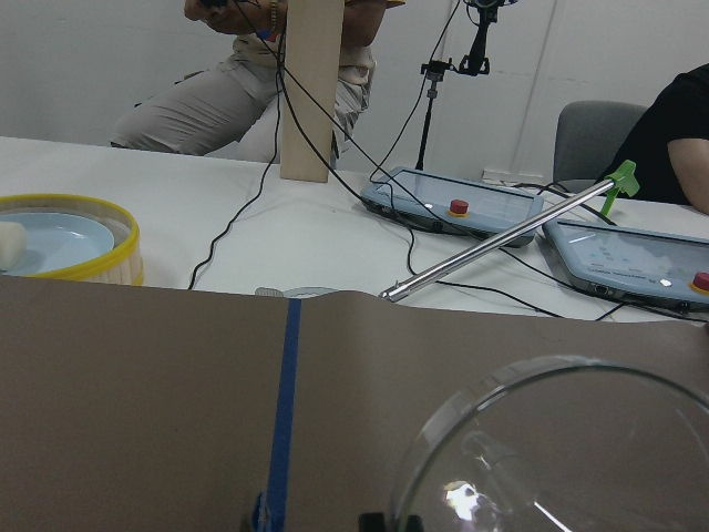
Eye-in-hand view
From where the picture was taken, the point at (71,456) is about 10.5 inches away.
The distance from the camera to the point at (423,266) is 28.5 inches.
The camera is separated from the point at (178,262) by 26.1 inches.
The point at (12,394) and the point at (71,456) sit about 2.6 inches from each other.
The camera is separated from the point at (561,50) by 77.3 inches.
